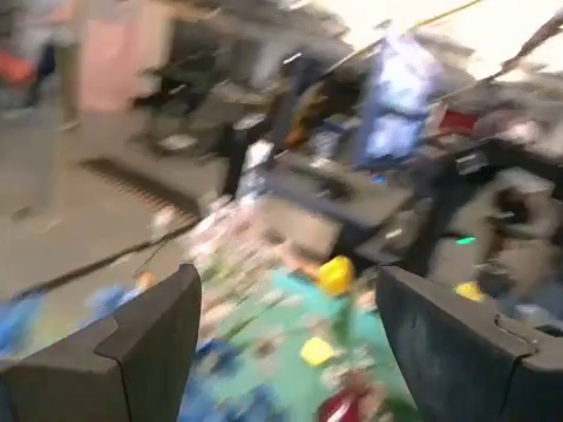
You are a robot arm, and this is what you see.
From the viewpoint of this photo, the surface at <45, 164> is 3.0 meters away.
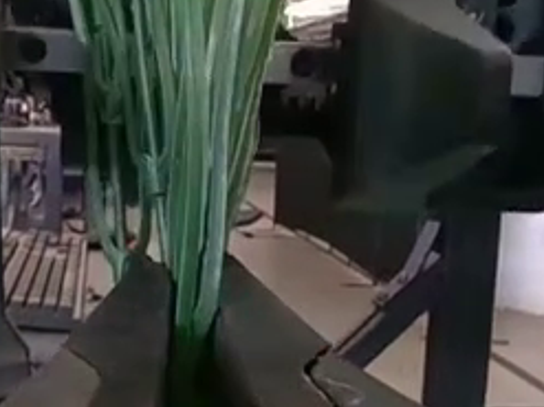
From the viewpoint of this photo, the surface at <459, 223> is 0.6 meters away.
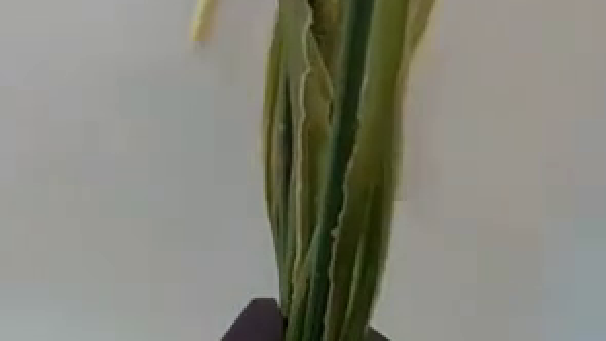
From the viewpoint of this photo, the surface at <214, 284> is 0.3 meters away.
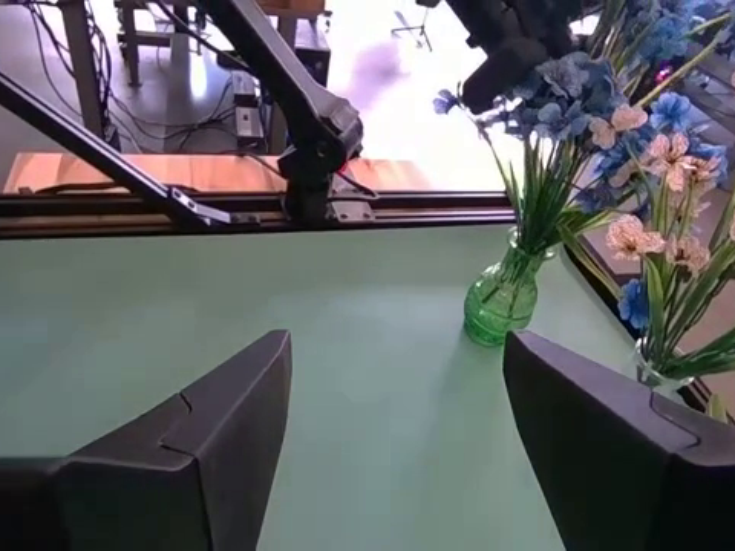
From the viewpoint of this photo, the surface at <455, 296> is 0.6 meters away.
